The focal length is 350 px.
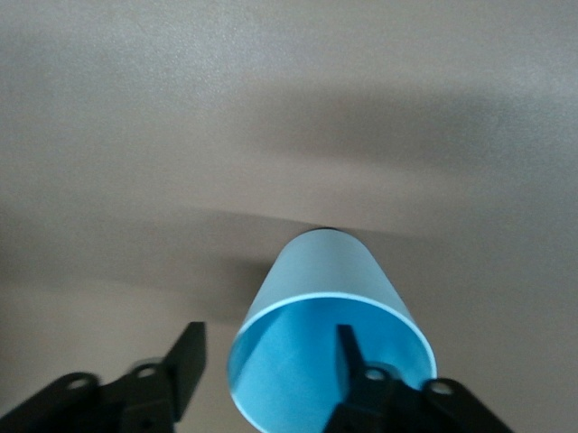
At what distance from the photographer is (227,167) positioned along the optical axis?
0.19 metres

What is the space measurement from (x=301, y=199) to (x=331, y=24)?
3.36 inches

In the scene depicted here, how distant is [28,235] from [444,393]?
0.764ft

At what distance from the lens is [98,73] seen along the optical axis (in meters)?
0.17

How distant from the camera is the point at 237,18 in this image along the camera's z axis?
160 mm

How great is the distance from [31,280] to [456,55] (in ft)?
0.90

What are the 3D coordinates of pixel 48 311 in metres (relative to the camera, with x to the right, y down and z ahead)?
(-0.160, 0.060, 0.228)

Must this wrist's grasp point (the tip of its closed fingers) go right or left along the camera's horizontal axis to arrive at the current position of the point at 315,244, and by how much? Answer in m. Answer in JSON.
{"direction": "right", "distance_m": 0.022}

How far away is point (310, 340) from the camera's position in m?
0.19

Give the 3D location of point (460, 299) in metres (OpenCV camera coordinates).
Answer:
(0.100, 0.047, 0.206)

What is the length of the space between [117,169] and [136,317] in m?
0.10

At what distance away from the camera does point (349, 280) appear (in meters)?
0.13

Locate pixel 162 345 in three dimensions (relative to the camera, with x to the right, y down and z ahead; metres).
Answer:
(-0.087, 0.084, 0.232)

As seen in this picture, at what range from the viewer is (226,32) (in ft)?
0.53

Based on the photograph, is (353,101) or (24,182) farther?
(24,182)

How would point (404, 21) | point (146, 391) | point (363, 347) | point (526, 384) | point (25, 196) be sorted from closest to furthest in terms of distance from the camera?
point (146, 391) < point (404, 21) < point (363, 347) < point (25, 196) < point (526, 384)

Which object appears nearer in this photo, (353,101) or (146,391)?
(146,391)

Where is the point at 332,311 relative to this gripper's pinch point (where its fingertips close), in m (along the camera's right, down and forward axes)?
(0.035, -0.007, 0.046)

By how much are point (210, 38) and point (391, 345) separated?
0.547 feet

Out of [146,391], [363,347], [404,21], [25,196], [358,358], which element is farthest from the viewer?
[25,196]

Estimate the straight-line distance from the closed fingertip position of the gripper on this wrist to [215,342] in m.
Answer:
0.08

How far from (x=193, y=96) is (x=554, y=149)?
0.18 metres

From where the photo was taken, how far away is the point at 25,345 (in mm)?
240

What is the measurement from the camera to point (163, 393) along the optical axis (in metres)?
0.10

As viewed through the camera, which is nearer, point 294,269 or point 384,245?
point 294,269

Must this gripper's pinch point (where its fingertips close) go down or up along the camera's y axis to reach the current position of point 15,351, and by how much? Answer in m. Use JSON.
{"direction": "down", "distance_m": 0.029}

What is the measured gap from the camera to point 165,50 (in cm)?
16.7
